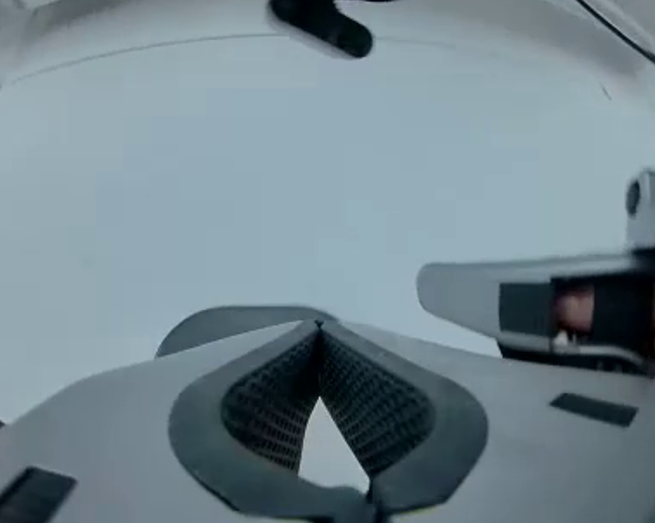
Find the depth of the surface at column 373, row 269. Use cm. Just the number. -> 94.3
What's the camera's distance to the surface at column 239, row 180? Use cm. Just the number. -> 89.2
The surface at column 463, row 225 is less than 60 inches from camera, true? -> Yes.
